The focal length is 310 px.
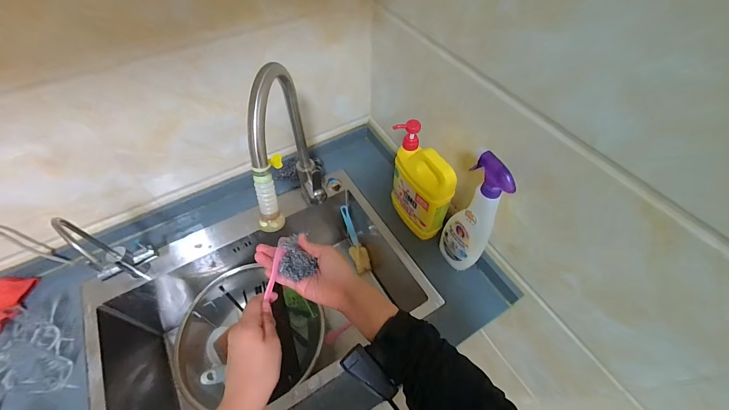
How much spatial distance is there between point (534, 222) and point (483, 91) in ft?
0.785

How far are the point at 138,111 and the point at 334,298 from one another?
1.755ft

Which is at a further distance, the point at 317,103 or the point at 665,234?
the point at 317,103

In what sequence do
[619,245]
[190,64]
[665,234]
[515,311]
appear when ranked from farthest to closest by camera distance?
[515,311] → [190,64] → [619,245] → [665,234]

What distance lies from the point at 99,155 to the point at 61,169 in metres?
0.064

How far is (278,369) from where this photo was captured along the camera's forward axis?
0.338 meters

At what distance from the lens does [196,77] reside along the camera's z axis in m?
0.612

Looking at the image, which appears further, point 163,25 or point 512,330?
point 512,330

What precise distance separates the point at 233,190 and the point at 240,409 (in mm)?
595

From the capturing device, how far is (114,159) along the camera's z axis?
622 mm

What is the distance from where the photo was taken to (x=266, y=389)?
322 mm

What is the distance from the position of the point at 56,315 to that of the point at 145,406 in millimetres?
318

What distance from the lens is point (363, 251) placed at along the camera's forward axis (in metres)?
0.891

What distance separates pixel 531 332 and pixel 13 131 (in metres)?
1.011

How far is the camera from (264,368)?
32.7 cm

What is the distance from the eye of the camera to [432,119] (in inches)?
25.86

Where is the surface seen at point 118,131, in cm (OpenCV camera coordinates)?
(-47.6, -14.2, 59.6)

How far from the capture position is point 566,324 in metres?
0.545

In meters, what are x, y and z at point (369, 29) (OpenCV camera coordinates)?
(0.010, -0.404, 0.706)

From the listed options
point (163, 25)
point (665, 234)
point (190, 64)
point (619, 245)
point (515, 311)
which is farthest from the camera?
point (515, 311)

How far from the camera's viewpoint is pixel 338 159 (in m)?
0.898

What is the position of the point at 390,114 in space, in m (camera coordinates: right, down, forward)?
(0.067, -0.232, 0.790)

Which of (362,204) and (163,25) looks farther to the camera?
(362,204)
